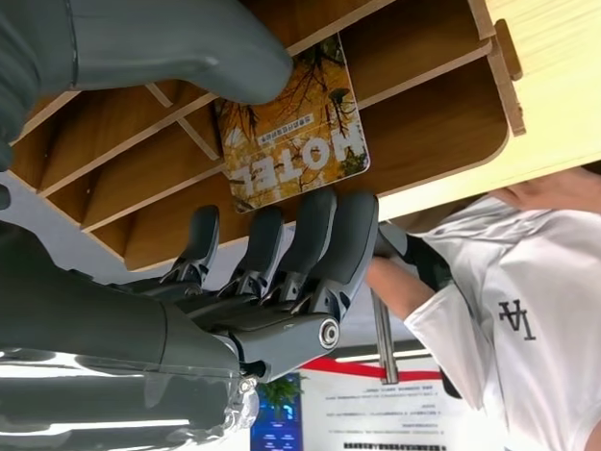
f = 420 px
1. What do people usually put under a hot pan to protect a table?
A trivet or heatproof mat
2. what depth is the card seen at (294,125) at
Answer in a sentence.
I'd say 12.9 centimetres.
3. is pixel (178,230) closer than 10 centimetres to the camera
no
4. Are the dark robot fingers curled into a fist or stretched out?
The robot fingers are mostly stretched out.
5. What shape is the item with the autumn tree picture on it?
A rectangle with rounded corners
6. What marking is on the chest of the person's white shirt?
It has a dark monogram of overlapping letters that look like L and A.
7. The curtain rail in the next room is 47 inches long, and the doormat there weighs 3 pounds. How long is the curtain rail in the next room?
The curtain rail is 47 inches long.
